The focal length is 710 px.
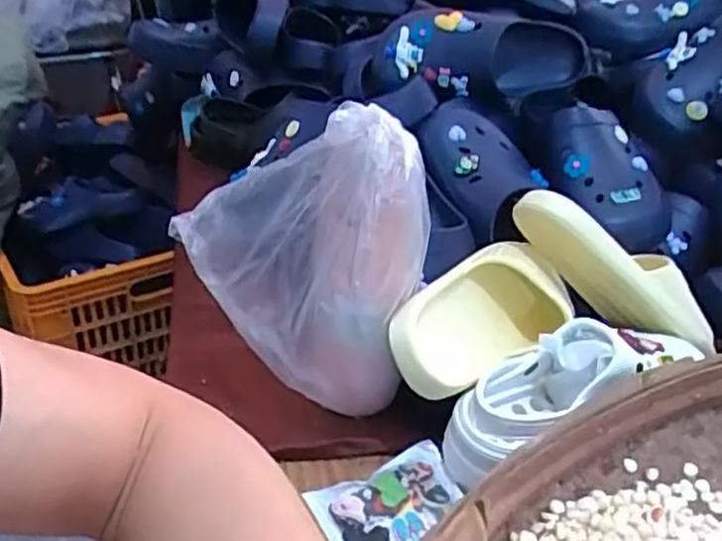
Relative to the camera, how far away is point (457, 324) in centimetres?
57.3

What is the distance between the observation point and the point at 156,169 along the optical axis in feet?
4.755

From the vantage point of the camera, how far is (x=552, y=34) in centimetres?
88.7

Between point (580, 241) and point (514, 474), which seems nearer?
point (514, 474)

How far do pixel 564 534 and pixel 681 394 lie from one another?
0.157m

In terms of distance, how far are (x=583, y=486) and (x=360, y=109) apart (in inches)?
12.30

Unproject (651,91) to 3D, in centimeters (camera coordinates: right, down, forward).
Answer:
(37.9, -23.4, 93.0)

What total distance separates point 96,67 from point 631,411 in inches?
77.92

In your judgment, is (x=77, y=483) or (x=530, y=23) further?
(x=530, y=23)

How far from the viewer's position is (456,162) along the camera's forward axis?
0.731 m

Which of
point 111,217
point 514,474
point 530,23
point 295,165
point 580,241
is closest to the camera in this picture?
point 514,474

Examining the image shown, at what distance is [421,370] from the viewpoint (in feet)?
1.741

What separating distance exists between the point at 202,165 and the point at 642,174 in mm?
620

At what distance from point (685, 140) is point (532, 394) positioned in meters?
0.497

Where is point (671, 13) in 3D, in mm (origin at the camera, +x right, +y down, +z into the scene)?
(460, -381, 1054)

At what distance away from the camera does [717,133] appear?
0.896m

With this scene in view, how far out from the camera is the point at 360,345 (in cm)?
55.4

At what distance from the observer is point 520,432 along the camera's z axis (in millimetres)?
511

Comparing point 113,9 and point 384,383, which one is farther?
point 113,9

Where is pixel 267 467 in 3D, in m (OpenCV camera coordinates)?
(-0.035, 0.074, 0.268)

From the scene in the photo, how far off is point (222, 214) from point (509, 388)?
271 mm

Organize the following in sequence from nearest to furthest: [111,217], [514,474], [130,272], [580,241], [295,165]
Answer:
[514,474], [295,165], [580,241], [130,272], [111,217]

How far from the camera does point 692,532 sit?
0.470m
